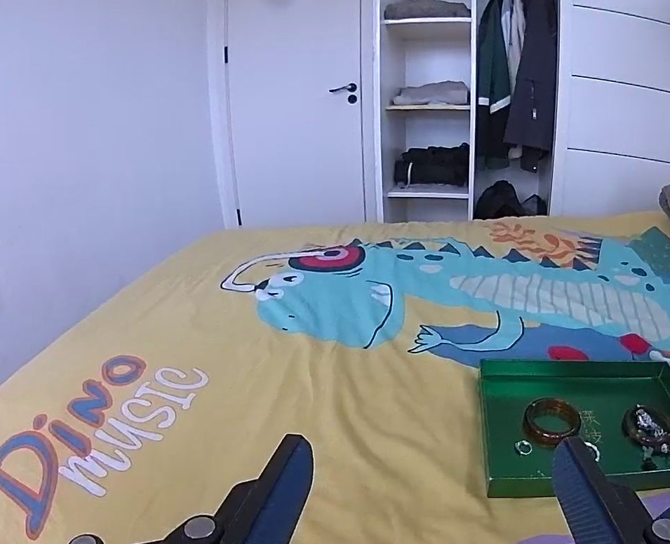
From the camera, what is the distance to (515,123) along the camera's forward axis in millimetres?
1525

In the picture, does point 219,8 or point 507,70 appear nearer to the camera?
point 507,70

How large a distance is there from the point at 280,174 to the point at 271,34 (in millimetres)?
851

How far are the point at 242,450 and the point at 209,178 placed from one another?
7.637ft

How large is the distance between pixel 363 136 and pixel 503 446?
2061 millimetres

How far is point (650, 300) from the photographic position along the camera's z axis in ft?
2.364

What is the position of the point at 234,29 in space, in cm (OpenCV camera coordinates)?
(-67.2, -145.2, 226.6)

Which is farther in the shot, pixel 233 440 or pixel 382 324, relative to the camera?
pixel 382 324

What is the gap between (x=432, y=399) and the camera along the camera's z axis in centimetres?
55.5

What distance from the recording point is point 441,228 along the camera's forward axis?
49.31 inches

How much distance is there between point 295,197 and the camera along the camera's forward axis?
255.5 cm

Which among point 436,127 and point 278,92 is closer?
point 436,127

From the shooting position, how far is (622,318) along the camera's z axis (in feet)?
2.177

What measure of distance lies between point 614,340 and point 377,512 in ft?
1.606

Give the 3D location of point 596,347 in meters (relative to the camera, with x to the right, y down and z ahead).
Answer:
(0.417, 0.115, 0.595)

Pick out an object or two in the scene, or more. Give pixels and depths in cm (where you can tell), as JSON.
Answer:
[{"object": "amber bangle", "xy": [553, 421]}, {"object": "dark bracelet", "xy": [647, 423]}, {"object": "wardrobe", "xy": [464, 59]}, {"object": "green tray", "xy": [593, 392], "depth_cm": 51.2}]

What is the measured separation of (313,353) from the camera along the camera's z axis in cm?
68.6

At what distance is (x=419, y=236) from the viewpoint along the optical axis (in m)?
1.210
